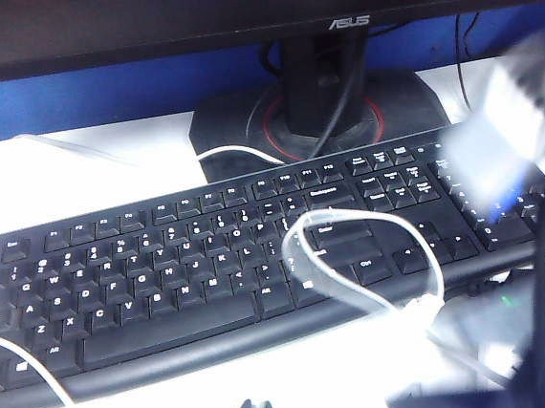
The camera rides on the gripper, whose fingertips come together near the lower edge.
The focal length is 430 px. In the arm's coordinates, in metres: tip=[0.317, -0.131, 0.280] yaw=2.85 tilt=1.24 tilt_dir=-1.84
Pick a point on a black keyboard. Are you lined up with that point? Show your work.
Black keyboard: pixel (131, 295)
Spot straight below the gripper: below the picture
Gap right in the picture ≈ -0.115 m
Gap up in the picture ≈ 0.129 m
Picture right, in the arm's axes = (cos(yaw), sin(yaw)) = (cos(2.85), sin(2.85)) = (-0.958, 0.287)
Picture up, in the arm's axes = (-sin(yaw), cos(yaw)) = (-0.287, -0.958)
Move = gap right × picture right + gap up × picture up = -0.115 × (-0.958, 0.287) + 0.129 × (-0.287, -0.958) = (0.073, -0.157) m
New position = tip + move = (0.317, -0.131) + (0.073, -0.157) = (0.390, -0.288) m
Length of the move = √(0.073² + (-0.157)²) = 0.173 m
Lined up (within 0.02 m)? 0.173 ≥ 0.02, so no
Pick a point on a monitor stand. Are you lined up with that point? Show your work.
Monitor stand: pixel (279, 118)
Spot straight below the gripper: below the picture
Gap right in the picture ≈ -0.025 m
Gap up in the picture ≈ 0.351 m
Picture right, in the arm's axes = (cos(yaw), sin(yaw)) = (cos(2.85), sin(2.85)) = (-0.958, 0.287)
Picture up, in the arm's axes = (-sin(yaw), cos(yaw)) = (-0.287, -0.958)
Move = gap right × picture right + gap up × picture up = -0.025 × (-0.958, 0.287) + 0.351 × (-0.287, -0.958) = (-0.077, -0.343) m
New position = tip + move = (0.317, -0.131) + (-0.077, -0.343) = (0.240, -0.474) m
Length of the move = √((-0.077)² + (-0.343)²) = 0.352 m
Lined up (within 0.02 m)? 0.352 ≥ 0.02, so no
